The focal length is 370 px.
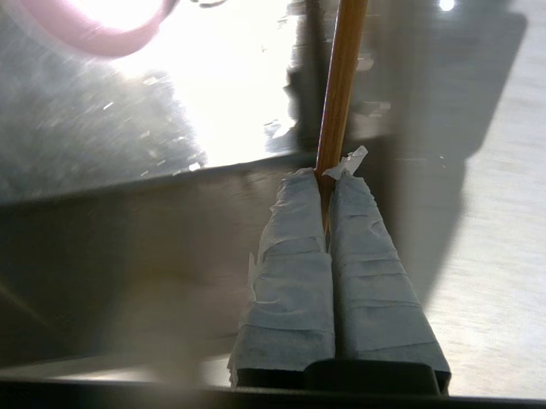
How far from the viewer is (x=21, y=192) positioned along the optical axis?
1.327 feet

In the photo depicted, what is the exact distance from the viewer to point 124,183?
0.395m

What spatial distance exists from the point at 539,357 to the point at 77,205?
0.445 meters

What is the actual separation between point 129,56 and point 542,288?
0.363m

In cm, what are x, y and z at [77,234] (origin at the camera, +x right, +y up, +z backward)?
(-22.1, -3.4, -42.4)

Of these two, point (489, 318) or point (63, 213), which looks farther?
point (63, 213)

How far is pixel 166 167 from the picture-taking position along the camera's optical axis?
0.387 metres

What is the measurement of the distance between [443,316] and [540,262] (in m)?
0.062

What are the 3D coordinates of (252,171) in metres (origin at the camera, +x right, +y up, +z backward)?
(-0.020, 0.034, -0.381)

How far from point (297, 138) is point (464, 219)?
0.702ft

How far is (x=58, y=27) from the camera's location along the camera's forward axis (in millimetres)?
321

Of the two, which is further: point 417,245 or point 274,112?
point 274,112

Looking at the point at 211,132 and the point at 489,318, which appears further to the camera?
the point at 211,132

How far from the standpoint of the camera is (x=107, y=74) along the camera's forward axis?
1.129ft

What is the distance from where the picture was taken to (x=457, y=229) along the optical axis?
17.9 centimetres

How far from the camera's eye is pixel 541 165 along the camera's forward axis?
6.15 inches

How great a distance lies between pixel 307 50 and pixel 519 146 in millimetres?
221

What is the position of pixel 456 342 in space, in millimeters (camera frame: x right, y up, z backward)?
(122, -92, -239)

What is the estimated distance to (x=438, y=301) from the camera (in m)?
0.212

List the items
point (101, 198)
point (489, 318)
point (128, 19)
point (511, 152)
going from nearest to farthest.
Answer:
1. point (511, 152)
2. point (489, 318)
3. point (128, 19)
4. point (101, 198)

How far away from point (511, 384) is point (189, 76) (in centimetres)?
37.4

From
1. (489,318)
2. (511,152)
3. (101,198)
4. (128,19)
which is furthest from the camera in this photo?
(101,198)

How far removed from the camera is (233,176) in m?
0.384
